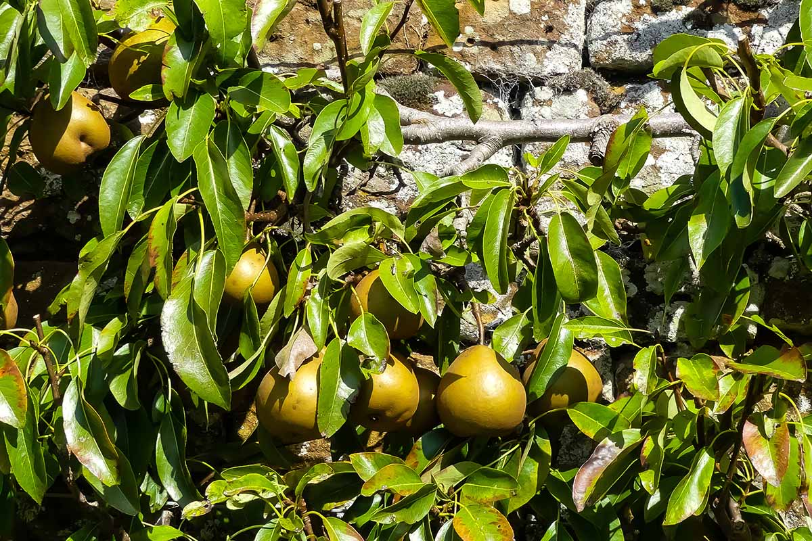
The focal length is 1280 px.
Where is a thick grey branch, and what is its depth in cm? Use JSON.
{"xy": [523, 131], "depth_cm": 120.3}
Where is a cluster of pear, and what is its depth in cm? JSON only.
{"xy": [419, 389], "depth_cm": 106.0}
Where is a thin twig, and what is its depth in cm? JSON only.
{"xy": [47, 358], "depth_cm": 98.8}
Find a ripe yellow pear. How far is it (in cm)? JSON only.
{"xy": [480, 394], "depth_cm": 100.2}
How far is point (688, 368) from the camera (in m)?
0.982
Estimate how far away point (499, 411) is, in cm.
100.3
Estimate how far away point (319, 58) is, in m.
1.279
